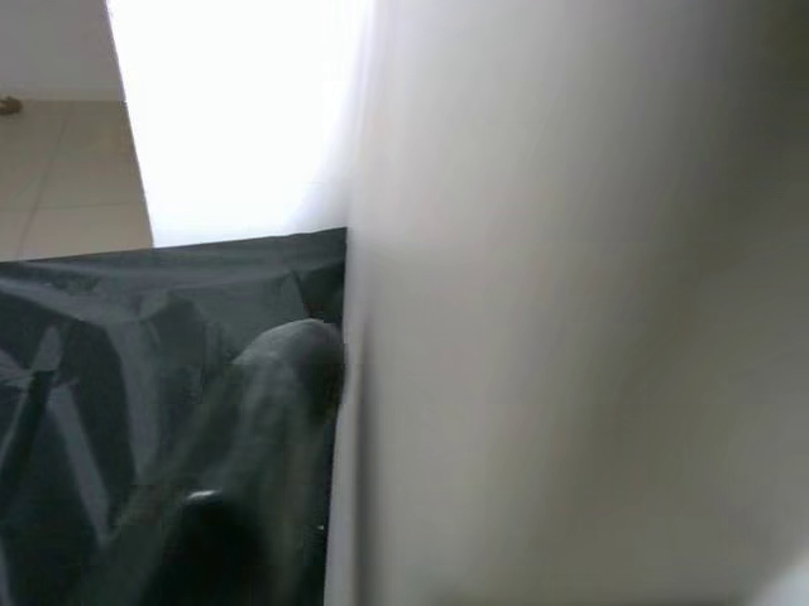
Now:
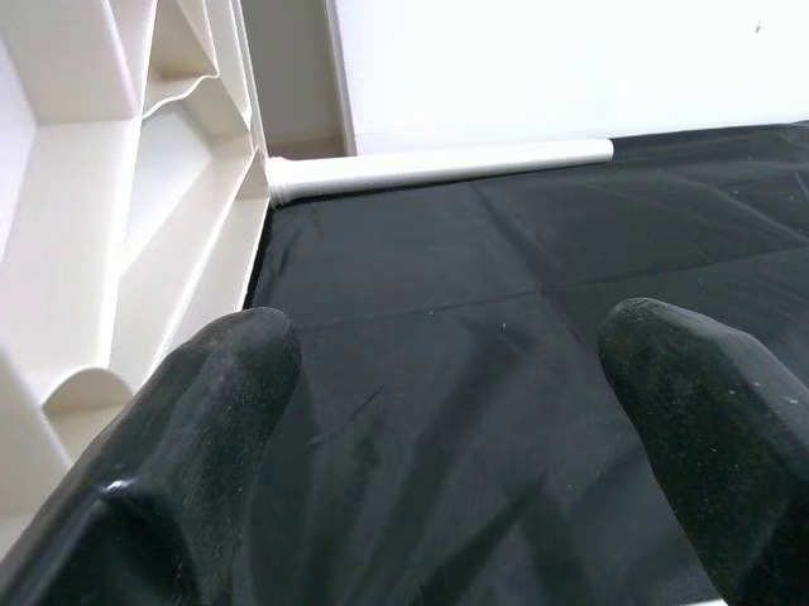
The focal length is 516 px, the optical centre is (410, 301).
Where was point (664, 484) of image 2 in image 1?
on the gripper
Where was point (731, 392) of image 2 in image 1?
on the gripper
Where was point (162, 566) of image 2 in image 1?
on the gripper
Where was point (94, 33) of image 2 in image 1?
out of view
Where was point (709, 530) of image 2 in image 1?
on the gripper
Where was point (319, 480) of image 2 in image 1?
out of view
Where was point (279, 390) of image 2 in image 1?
on the gripper
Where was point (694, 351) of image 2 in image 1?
on the gripper
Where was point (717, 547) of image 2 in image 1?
on the gripper
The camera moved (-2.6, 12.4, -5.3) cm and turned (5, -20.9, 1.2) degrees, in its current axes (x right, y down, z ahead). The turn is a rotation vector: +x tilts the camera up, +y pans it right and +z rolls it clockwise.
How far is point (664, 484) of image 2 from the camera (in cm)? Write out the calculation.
Match in image 1: it moves with the camera, so can't triangulate
Depth ≈ 8.0 cm
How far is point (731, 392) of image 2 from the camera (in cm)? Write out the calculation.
Match in image 1: it moves with the camera, so can't triangulate
Depth ≈ 6.5 cm
